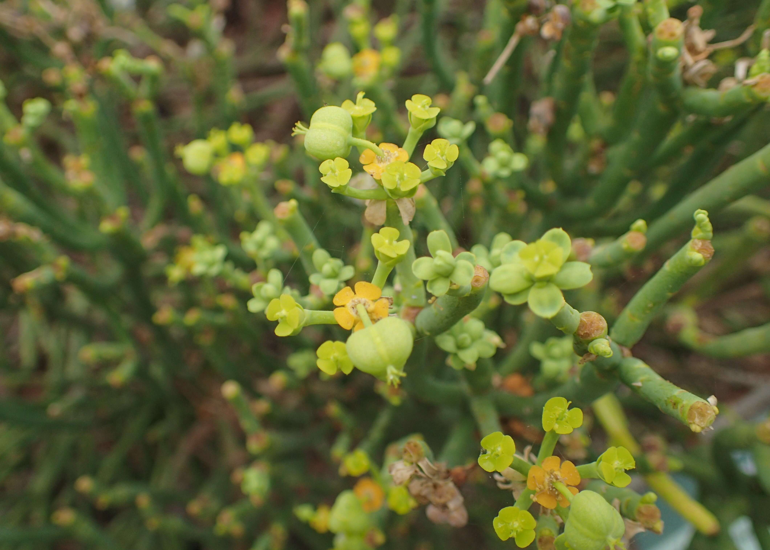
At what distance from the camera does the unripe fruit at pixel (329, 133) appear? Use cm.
8.9
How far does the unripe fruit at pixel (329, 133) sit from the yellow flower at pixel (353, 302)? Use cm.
1.9
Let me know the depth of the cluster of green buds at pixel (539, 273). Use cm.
8.2
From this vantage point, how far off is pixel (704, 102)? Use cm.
12.3
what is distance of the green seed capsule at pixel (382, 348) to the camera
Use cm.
8.5
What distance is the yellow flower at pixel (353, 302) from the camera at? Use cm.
9.0
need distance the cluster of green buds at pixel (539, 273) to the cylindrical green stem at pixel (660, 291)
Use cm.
2.7
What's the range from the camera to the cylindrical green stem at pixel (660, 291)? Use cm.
10.1
